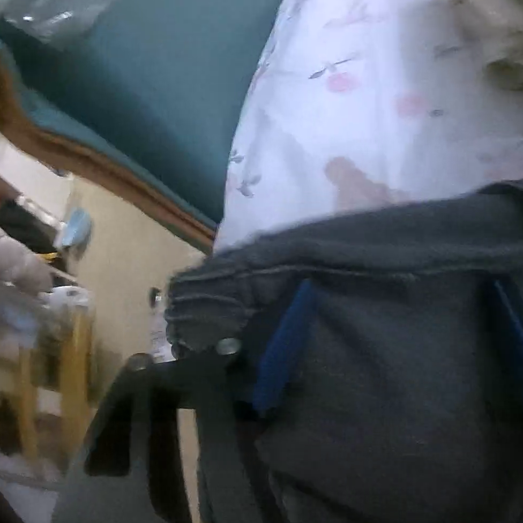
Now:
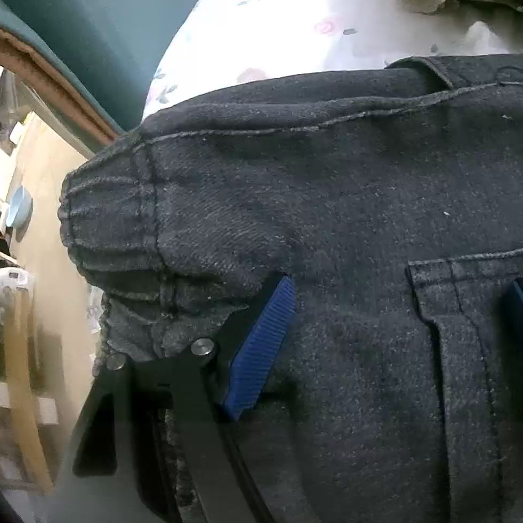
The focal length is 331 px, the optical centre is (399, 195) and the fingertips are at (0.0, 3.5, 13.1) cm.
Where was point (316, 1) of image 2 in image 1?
[393, 73]
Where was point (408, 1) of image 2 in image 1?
[492, 75]
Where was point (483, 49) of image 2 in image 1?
out of view
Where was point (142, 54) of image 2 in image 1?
[210, 133]
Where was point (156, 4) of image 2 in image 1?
[214, 70]
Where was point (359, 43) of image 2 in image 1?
[448, 127]
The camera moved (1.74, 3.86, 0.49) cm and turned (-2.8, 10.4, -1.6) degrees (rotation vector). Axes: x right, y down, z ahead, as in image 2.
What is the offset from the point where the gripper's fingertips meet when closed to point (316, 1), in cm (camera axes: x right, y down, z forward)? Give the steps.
Same point in image 1: (393, 73)
Lens distortion: too large to triangulate
Depth by eye ≈ 17.7 cm
Right of the camera ≈ -5.2 cm
Down from the camera ≈ -12.2 cm
Offset = (right, down, depth) − fingertips = (-5.2, -12.2, 17.7) − (0.0, 3.5, 13.1) = (-5.2, -15.7, 4.6) cm
Between the fingers? no
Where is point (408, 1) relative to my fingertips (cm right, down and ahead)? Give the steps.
Same point in image 1: (492, 75)
Lens distortion: too large to triangulate
Depth by eye ≈ 16.8 cm
Right of the camera ≈ 0.5 cm
Down from the camera ≈ -11.2 cm
Offset = (right, down, depth) − fingertips = (0.5, -11.2, 16.8) − (0.0, 3.5, 13.1) = (0.5, -14.7, 3.7) cm
Between the fingers? no
